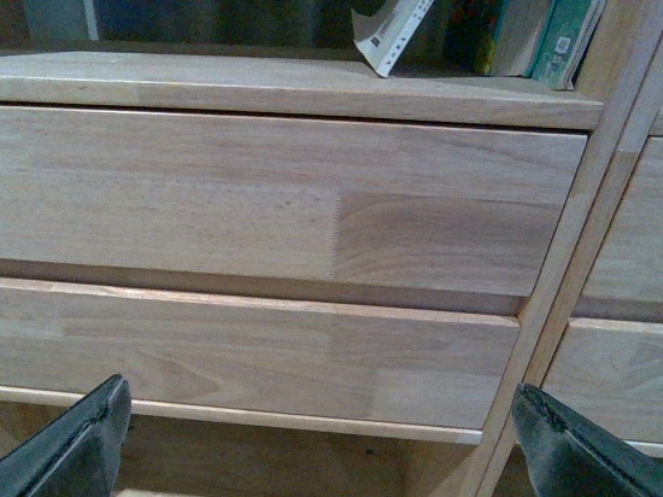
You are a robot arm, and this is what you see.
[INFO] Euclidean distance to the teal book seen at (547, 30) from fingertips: 41.8 centimeters
